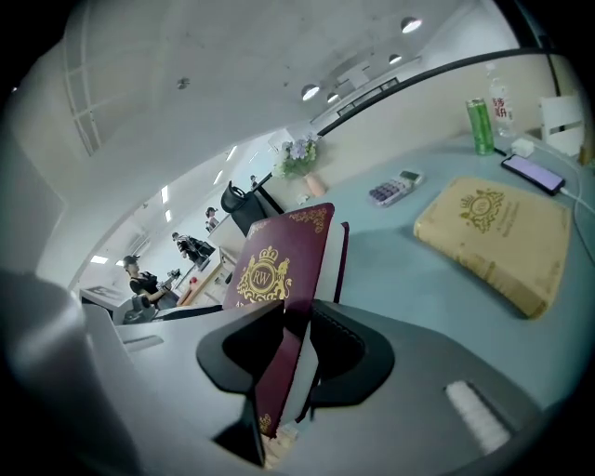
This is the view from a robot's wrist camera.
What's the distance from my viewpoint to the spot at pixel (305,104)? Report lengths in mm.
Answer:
4340 mm
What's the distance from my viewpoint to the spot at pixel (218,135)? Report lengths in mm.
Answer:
2379 mm
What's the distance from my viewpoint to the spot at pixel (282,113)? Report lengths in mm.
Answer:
3796 mm
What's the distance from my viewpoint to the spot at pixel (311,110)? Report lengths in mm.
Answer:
5003 mm
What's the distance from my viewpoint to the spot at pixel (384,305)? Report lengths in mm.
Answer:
178 mm
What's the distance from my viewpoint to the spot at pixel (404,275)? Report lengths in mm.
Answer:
188 mm
